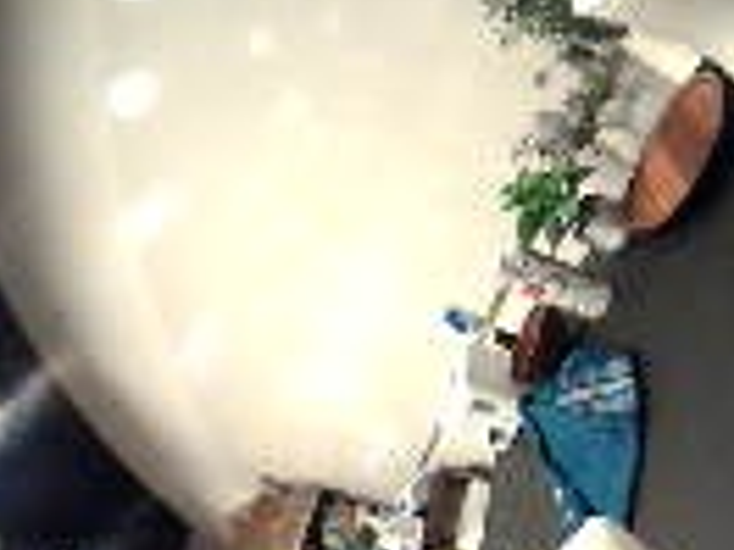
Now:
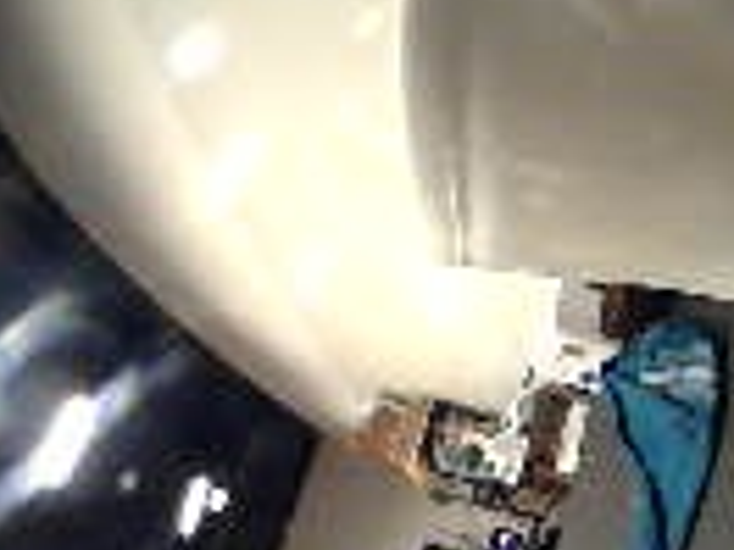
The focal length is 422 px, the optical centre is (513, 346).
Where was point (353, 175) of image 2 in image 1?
[271, 232]
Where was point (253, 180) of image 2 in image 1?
[167, 226]
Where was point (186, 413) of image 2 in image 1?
[51, 487]
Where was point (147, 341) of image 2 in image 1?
[19, 392]
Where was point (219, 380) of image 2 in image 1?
[92, 455]
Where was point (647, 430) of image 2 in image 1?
[571, 448]
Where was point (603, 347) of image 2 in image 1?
[515, 395]
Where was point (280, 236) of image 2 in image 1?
[182, 291]
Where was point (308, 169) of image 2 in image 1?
[226, 221]
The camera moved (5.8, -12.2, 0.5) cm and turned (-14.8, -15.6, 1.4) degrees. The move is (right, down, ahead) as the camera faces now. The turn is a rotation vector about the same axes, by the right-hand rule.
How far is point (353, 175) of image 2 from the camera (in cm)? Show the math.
In image 1: (271, 232)
Lens distortion: too large to triangulate
Depth by eye: about 120.6 cm
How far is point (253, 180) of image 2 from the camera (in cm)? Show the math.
In image 1: (167, 226)
Lens distortion: too large to triangulate
Depth by eye: about 133.1 cm
